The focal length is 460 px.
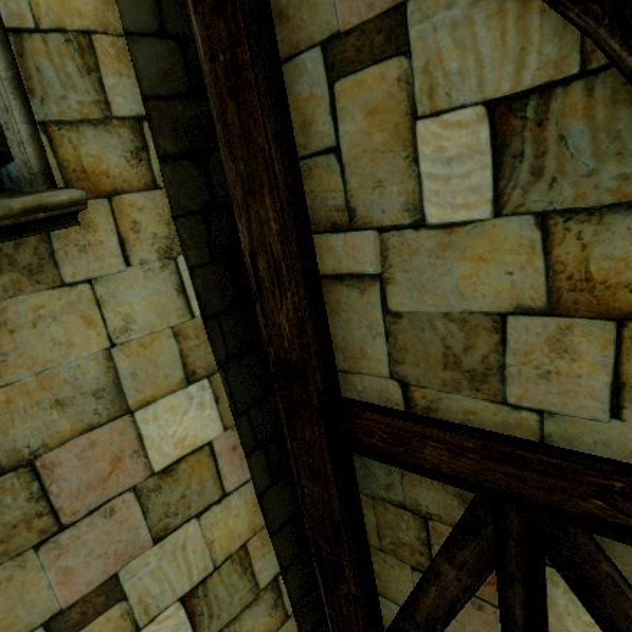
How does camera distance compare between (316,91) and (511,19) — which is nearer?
(511,19)

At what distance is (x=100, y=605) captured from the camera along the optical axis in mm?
2146

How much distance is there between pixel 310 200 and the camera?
94.6 inches

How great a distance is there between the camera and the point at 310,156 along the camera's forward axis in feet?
7.56

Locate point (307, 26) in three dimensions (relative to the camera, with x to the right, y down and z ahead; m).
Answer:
(-0.05, -1.30, 2.07)

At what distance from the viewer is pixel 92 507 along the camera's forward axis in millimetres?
2126

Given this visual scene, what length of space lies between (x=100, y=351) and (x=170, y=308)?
453mm

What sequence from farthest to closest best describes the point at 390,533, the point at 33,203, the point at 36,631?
1. the point at 390,533
2. the point at 36,631
3. the point at 33,203

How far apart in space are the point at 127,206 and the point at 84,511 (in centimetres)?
152

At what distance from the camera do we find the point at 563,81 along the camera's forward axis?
5.25 ft

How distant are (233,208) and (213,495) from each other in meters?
1.67

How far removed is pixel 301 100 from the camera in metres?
2.22

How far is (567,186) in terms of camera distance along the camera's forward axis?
1.70m

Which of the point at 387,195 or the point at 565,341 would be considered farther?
the point at 387,195

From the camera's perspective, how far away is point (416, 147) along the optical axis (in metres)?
1.97

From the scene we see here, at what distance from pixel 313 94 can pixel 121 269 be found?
126 centimetres

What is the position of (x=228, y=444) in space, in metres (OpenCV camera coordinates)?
(-0.54, 0.78, 2.75)

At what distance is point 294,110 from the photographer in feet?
7.44

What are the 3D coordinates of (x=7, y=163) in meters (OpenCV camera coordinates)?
(-1.38, -0.69, 1.91)

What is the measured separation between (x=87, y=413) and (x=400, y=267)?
1652mm

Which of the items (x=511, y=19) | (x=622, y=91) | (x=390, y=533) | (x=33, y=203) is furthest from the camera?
(x=390, y=533)

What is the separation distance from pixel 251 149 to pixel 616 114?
4.78 feet

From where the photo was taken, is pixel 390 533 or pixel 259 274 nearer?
pixel 259 274
